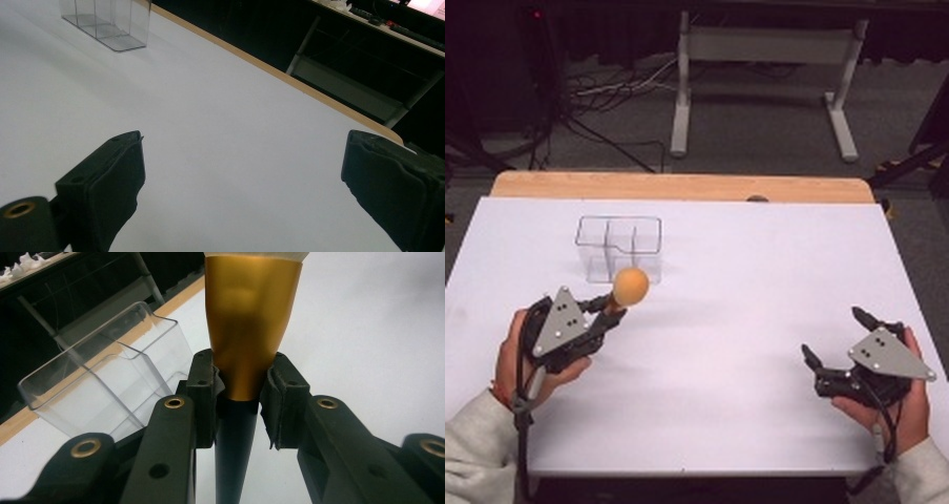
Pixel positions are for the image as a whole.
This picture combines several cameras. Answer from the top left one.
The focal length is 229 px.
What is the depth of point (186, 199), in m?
0.179
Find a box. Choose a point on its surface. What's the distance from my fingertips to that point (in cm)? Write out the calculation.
Where the fingertips would meet: pixel (239, 139), depth ≈ 11.2 cm
Box: pixel (108, 24), depth ≈ 29.6 cm
Ahead = object depth - fingertip depth = 29.6 - 11.2 = 18.4 cm
Right of the fingertips ≈ -15.7 cm
Down from the fingertips ≈ -13.9 cm
Straight-line distance = sqrt(ahead^2 + right^2 + down^2) = sqrt(18.4^2 + (-15.7)^2 + (-13.9)^2) = 27.9 cm
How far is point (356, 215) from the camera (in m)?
0.220
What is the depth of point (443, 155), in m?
1.680
